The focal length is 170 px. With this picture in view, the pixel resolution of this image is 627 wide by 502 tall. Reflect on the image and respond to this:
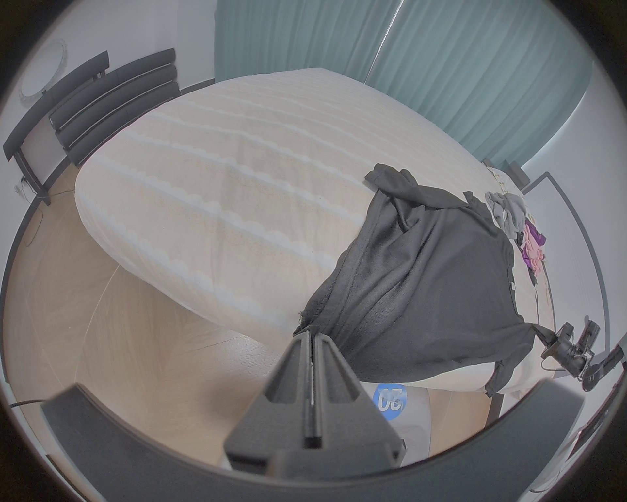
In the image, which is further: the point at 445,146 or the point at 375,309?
the point at 445,146

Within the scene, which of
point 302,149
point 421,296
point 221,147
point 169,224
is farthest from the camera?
point 302,149

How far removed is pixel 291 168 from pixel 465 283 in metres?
0.346

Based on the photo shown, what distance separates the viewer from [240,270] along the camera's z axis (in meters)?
0.162

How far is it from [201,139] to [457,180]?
700mm

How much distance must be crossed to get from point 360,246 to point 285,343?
13.5 centimetres

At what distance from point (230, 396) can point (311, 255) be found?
56.5 centimetres

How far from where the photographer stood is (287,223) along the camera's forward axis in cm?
19.7

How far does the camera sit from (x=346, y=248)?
0.663 feet

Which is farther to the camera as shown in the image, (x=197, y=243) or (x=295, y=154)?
(x=295, y=154)

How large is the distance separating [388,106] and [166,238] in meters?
0.996

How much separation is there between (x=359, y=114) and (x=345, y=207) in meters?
0.423

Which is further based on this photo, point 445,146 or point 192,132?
point 445,146

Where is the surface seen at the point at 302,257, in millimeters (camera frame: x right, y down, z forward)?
(-11, 7, 183)

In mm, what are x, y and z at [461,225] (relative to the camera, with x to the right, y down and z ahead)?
(329, -55, 299)

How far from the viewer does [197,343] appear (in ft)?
1.439

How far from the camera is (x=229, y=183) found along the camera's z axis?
0.648 ft

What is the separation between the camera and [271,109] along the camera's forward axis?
1.044 ft

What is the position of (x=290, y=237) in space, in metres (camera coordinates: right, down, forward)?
(-0.025, -0.014, 0.190)

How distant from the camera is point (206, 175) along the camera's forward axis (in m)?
0.193

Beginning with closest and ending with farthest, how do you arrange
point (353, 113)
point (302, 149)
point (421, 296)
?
point (421, 296) → point (302, 149) → point (353, 113)

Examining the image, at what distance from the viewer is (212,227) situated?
169 millimetres

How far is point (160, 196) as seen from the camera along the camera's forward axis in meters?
0.164
